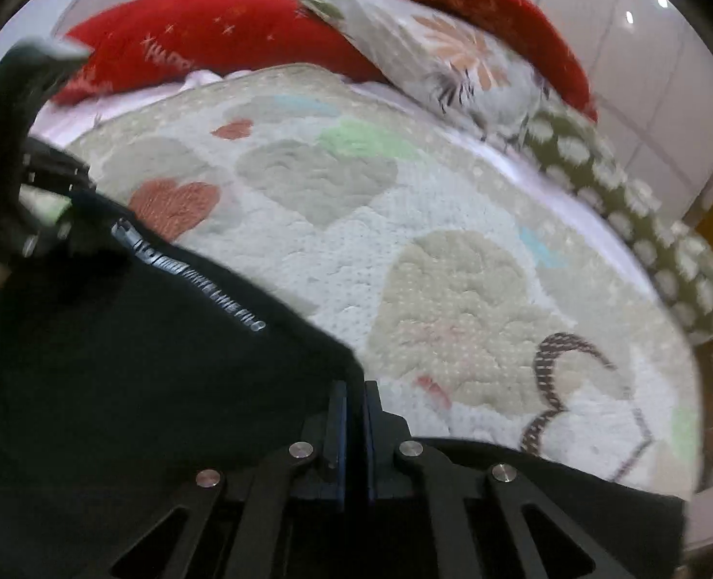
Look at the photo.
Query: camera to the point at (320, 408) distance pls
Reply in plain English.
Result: Maybe 113 mm.
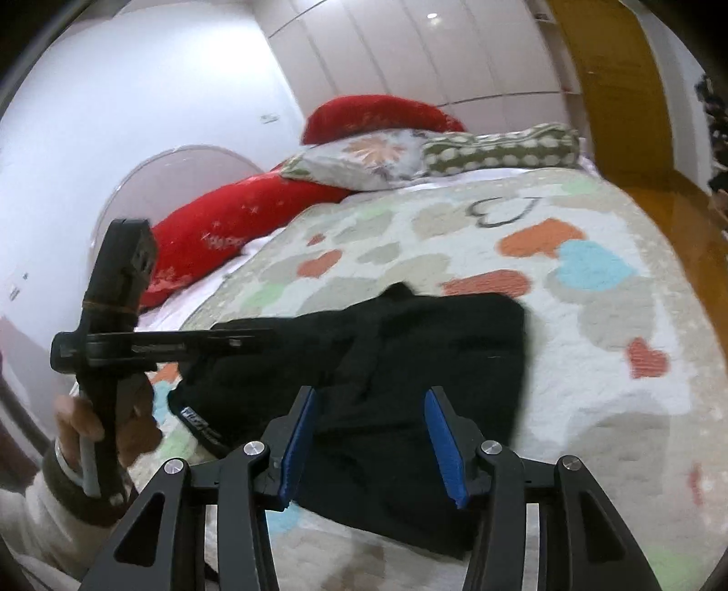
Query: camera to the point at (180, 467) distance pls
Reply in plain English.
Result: Maybe 62 mm.
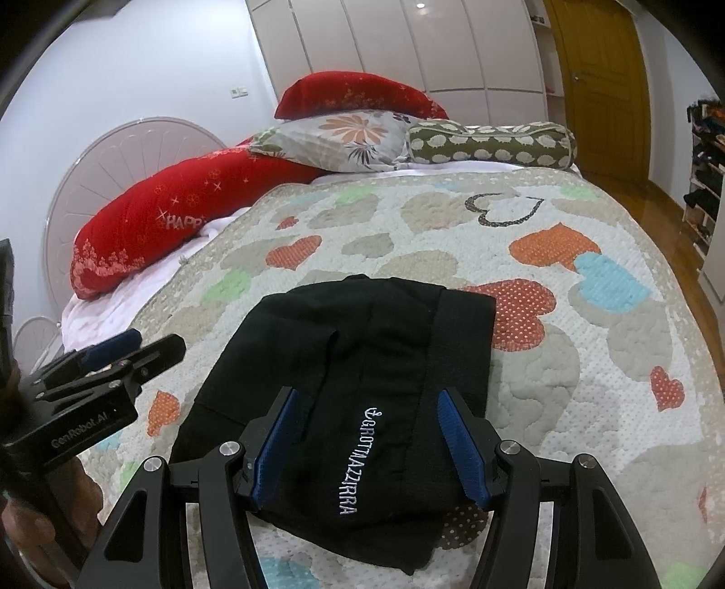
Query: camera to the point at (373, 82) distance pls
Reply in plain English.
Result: Maybe 616 mm.
